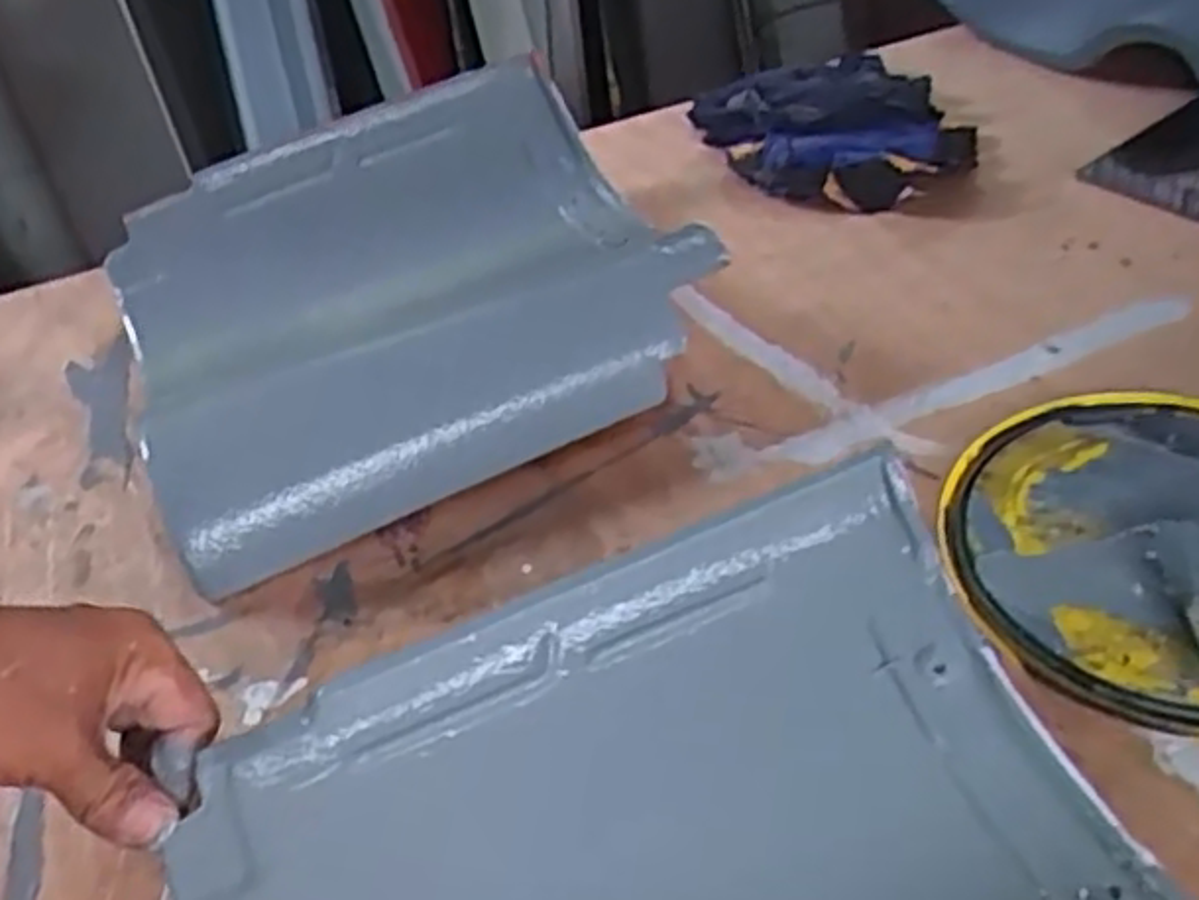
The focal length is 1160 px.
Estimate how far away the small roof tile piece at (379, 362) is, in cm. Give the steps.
Endpoints: (150, 484), (714, 232)
Actual span ≈ 36.7 cm
Span in the image = √((714 - 150)² + (484 - 232)²) = 618 px
Distance = focal length × actual span / span in the image = 1160 × 36.7 / 618 = 68.9 cm
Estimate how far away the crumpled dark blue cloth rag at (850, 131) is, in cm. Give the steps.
Endpoints: (738, 175), (976, 128)
Actual span ≈ 17.3 cm
Span in the image = √((976 - 738)² + (175 - 128)²) = 243 px
Distance = focal length × actual span / span in the image = 1160 × 17.3 / 243 = 82.6 cm
